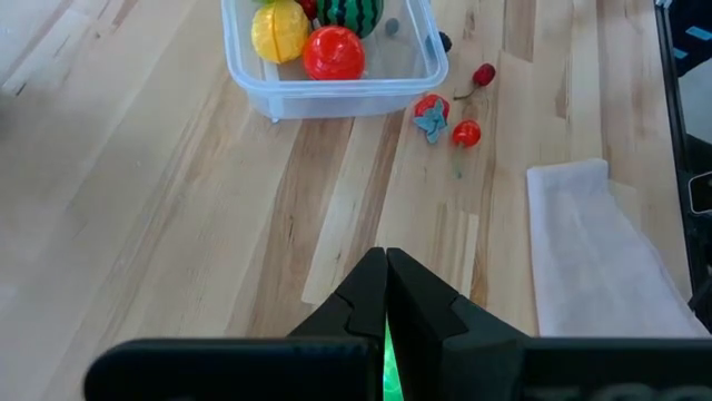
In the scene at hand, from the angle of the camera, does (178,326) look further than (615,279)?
No

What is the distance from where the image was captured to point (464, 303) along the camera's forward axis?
7.0 centimetres

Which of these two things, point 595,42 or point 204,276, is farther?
point 595,42

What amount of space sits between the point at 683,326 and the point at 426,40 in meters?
0.337

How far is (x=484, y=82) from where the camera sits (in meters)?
0.368

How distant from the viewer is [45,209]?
0.803ft

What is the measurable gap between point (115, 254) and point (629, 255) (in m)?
0.431

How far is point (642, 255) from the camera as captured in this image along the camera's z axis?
1.107 ft

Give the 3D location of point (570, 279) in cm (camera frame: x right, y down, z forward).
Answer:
(18.5, 6.6, 31.3)

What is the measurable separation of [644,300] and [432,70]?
27.7 cm

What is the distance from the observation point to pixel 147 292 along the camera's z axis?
0.241 m

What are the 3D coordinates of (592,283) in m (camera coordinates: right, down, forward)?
(0.206, 0.071, 0.315)

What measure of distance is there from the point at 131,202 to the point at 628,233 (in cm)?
43.4

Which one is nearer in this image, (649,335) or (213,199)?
(213,199)

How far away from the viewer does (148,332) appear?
233 mm

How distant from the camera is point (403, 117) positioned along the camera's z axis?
340mm

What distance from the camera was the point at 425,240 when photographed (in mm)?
300

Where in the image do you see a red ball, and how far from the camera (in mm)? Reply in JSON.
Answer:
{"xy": [335, 51], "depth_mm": 302}

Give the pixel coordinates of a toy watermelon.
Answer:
(350, 12)
